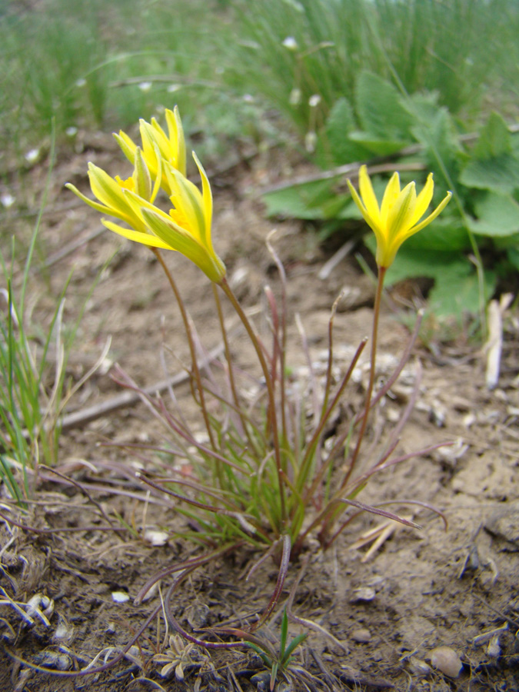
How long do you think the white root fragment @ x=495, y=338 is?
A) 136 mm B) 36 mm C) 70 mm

B)

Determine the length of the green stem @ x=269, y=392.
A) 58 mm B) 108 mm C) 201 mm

A)

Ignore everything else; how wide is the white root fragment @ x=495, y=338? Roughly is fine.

5 mm.

